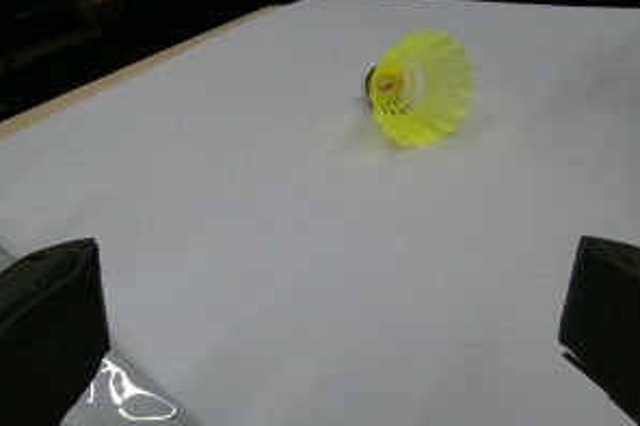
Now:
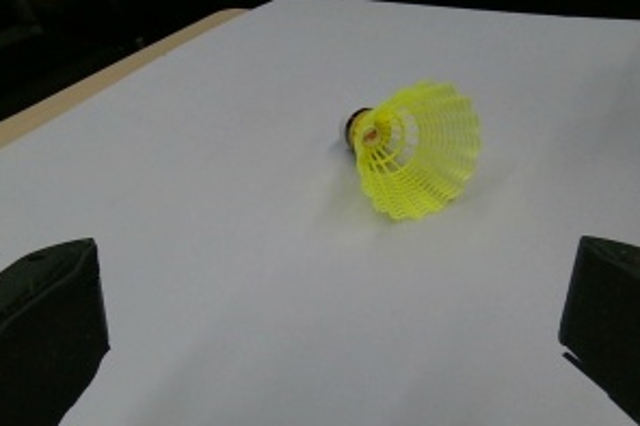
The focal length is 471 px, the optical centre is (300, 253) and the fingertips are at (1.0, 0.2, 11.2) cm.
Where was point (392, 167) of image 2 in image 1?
[403, 111]
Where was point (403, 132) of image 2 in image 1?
[413, 83]
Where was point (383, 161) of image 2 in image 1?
[396, 107]
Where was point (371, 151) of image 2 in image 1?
[387, 99]
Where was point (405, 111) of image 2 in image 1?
[415, 64]
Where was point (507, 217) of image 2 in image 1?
[495, 147]
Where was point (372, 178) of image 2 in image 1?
[386, 118]
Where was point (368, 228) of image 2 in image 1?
[379, 153]
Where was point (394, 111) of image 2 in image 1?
[406, 64]
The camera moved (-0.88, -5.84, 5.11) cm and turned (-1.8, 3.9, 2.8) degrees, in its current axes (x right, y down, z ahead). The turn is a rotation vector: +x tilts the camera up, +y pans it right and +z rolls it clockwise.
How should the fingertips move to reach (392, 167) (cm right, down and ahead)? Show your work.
Match in image 1: (403, 111)
Lens distortion: small
Corrected for the turn = (403, 111) rotated by (1.8, -3.9, -2.8) degrees = (363, 92)
Disparity in y = 92 - 167 = -75 px
Pixels from centre = 92 - 253 = -161 px
Depth = (focal length * move down - pixels from centre * move ahead) / disparity = (471 * (-5.84) - (-161) * 5.11) / (-75) = (-2750.64 - (-822.71)) / (-75) = -1927.93 / (-75) = 25.7 cm
Right of the camera = (x - centre x) * depth / focal length = (392 - 300) * 25.7 / 471 = 5.0 cm
Down from the camera = (y - centre y) * depth / focal length = (167 - 253) * 25.7 / 471 = -4.7 cm
From the fingertips = (right, down, depth) - fingertips = (5.0, -4.7, 25.7) - (1.0, 0.2, 11.2) = (4.0, -4.9, 14.5) cm
Between the fingers? no
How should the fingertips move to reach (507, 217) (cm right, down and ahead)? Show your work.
Match in image 1: (495, 147)
Lens distortion: small
Corrected for the turn = (495, 147) rotated by (1.8, -3.9, -2.8) degrees = (454, 126)
Disparity in y = 126 - 217 = -91 px
Pixels from centre = 126 - 253 = -127 px
Depth = (focal length * move down - pixels from centre * move ahead) / disparity = (471 * (-5.84) - (-127) * 5.11) / (-91) = (-2750.64 - (-648.97)) / (-91) = -2101.67 / (-91) = 23.1 cm
Right of the camera = (x - centre x) * depth / focal length = (507 - 300) * 23.1 / 471 = 10.2 cm
Down from the camera = (y - centre y) * depth / focal length = (217 - 253) * 23.1 / 471 = -1.8 cm
From the fingertips = (right, down, depth) - fingertips = (10.2, -1.8, 23.1) - (1.0, 0.2, 11.2) = (9.2, -2.0, 11.9) cm
Between the fingers? no
